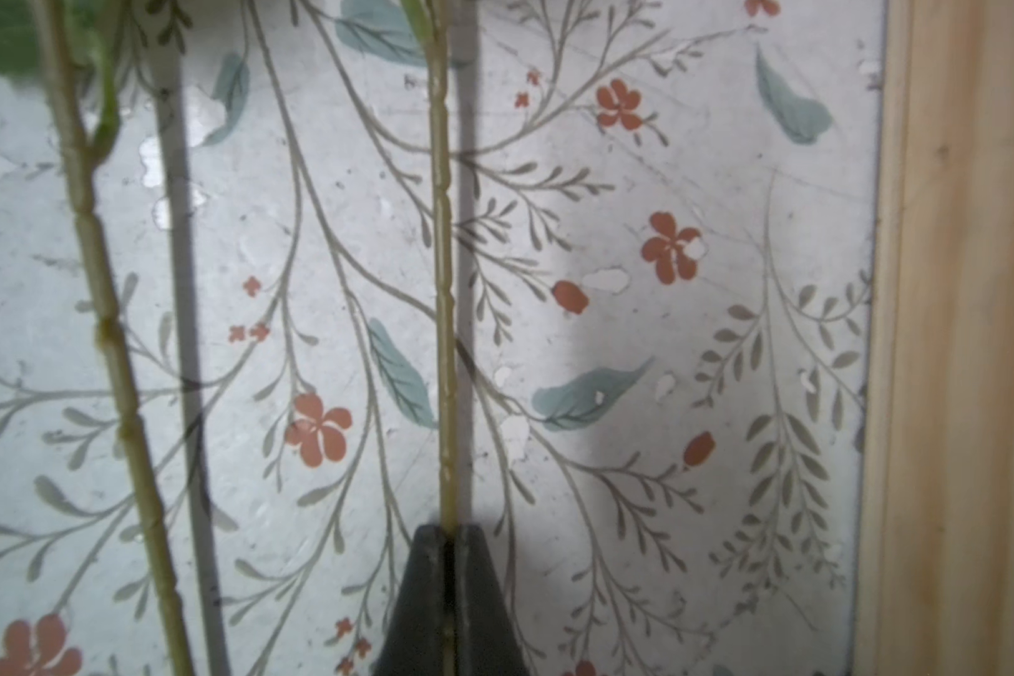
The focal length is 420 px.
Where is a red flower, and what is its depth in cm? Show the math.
Pixel: (313, 429)
Edge pixels: (291, 423), (345, 440)
Apparent size = √((345 − 291)² + (440 − 423)²) = 57 px
True size ≈ 1.3 cm
Distance = focal length × true size ÷ apparent size = 420 × 1.3 ÷ 57 = 9.6 cm
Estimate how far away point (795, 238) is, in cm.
11.2
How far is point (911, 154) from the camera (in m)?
0.109
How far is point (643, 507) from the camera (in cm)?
10.5
